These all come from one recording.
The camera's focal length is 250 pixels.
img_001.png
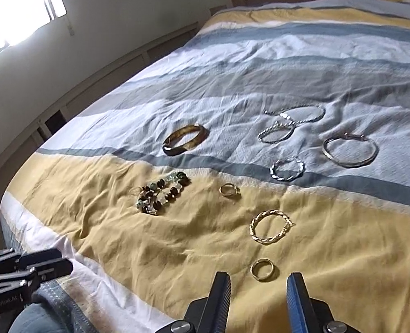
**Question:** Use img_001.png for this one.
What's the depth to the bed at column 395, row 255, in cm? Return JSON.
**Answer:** {"answer_cm": 15.1}

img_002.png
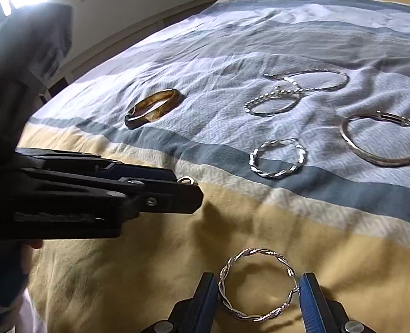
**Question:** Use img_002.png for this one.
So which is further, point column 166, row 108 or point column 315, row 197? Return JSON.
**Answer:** {"answer": "point column 166, row 108"}

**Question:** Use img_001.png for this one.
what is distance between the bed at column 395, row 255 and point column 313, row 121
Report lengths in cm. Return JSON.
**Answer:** {"answer_cm": 23.3}

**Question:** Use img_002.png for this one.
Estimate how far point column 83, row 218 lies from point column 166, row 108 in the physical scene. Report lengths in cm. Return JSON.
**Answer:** {"answer_cm": 20.7}

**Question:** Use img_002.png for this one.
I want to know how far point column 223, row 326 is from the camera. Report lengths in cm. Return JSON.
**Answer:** {"answer_cm": 10.2}

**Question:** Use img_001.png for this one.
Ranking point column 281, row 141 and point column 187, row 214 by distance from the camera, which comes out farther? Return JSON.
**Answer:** {"answer": "point column 281, row 141"}

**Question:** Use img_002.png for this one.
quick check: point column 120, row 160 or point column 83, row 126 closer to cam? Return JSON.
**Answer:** {"answer": "point column 120, row 160"}

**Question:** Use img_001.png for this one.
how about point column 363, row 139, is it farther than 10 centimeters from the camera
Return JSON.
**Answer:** {"answer": true}

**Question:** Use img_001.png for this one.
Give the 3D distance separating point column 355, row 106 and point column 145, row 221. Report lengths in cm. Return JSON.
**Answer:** {"answer_cm": 34.0}

